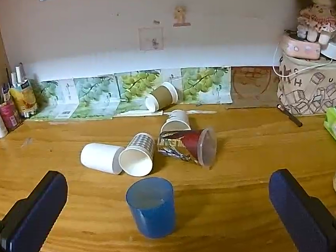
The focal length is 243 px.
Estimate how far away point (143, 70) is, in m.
0.743
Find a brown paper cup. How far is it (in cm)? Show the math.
Position in the image: (162, 96)
Opposite edges: (146, 105), (176, 90)
Apparent size = √((176 − 146)² + (105 − 90)²) = 34 px
Real size ≈ 10.1 cm
Distance = focal length × real size / apparent size = 243 × 10.1 / 34 = 72.2 cm
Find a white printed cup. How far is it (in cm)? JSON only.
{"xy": [176, 121], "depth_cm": 54.5}
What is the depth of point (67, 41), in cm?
70.5
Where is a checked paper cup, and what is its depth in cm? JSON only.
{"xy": [139, 154], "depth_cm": 47.9}
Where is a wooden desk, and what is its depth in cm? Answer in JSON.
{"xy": [244, 170], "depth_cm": 47.7}
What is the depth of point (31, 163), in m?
0.539
